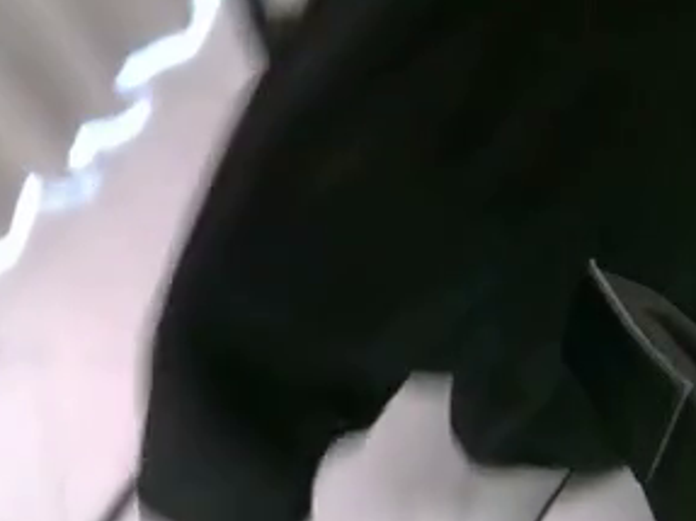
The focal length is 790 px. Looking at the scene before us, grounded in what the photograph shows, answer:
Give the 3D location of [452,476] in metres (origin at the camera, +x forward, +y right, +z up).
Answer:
(1.046, 0.131, -0.282)

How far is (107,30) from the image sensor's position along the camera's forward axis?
1371 millimetres

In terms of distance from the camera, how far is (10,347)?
1243 millimetres

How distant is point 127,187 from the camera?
1.379 m

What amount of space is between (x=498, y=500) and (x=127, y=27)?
101.5 cm

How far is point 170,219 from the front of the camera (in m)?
1.340

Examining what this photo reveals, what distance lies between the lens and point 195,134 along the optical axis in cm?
141.9

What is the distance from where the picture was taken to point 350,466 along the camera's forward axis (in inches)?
42.18

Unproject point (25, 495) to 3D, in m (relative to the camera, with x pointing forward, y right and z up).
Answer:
(1.109, -0.486, -0.356)

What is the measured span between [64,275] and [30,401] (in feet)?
0.763

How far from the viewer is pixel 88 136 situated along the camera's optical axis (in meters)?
1.427

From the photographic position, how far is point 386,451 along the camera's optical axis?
1.077 meters

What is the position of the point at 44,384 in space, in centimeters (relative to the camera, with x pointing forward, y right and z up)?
(120.2, -48.9, -19.9)

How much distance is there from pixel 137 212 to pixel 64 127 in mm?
214

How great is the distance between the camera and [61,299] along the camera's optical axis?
4.196 feet
